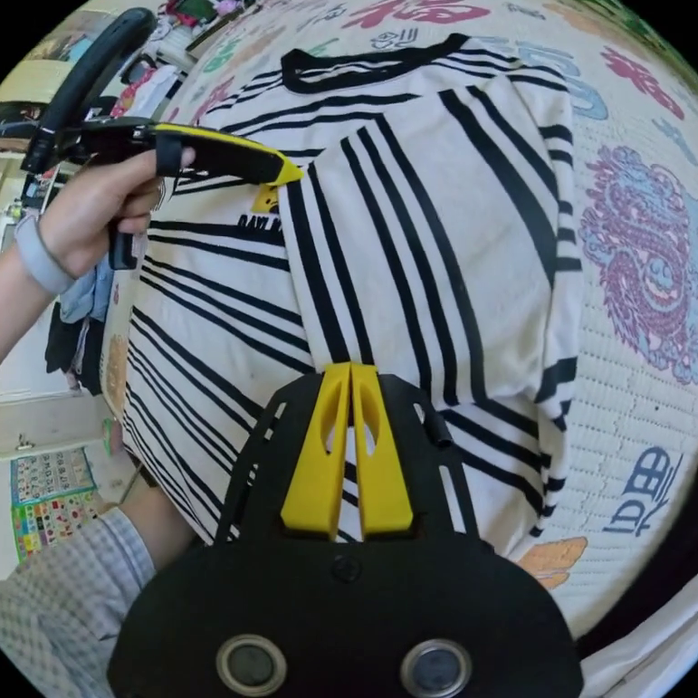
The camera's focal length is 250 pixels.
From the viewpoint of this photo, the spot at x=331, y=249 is 6.6 inches away.
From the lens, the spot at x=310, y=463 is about 2.8 inches away.
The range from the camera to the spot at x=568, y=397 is 3.8 inches.
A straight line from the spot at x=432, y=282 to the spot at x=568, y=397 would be 3.8 inches long.
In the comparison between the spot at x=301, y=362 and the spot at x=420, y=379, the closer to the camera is the spot at x=420, y=379.
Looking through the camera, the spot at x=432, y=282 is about 5.4 inches away.
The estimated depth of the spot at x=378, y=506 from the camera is 2.3 inches.
